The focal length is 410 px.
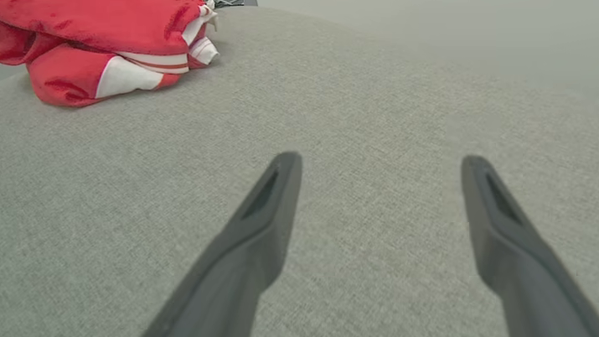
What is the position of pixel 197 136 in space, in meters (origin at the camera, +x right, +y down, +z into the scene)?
(-0.070, -0.024, 0.309)

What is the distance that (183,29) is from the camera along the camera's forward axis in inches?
14.81

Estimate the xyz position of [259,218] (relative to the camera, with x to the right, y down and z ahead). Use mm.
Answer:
(-8, 10, 88)

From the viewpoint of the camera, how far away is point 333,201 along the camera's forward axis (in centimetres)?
23.6

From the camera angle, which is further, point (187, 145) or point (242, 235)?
point (187, 145)

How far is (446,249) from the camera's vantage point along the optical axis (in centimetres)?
19.7

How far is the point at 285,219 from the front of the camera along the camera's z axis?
0.092 m

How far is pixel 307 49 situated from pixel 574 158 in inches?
10.82

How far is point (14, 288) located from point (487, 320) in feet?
0.759

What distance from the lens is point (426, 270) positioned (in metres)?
0.190

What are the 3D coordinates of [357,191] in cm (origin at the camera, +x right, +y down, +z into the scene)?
(3.3, 1.3, 23.8)

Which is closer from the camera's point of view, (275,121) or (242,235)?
(242,235)

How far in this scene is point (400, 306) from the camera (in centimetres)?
17.9

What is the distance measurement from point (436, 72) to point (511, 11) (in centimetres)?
33.2

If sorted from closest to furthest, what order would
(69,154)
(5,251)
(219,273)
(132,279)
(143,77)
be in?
(219,273), (132,279), (5,251), (69,154), (143,77)

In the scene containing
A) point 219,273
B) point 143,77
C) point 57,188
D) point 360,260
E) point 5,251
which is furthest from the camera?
point 143,77

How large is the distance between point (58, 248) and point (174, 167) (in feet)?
0.244

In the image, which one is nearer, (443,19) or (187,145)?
(187,145)

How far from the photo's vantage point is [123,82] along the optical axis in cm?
35.9

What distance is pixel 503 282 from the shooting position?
75 millimetres

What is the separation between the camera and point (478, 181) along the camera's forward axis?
89mm

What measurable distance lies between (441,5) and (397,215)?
1.895 feet

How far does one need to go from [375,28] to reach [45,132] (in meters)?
0.631
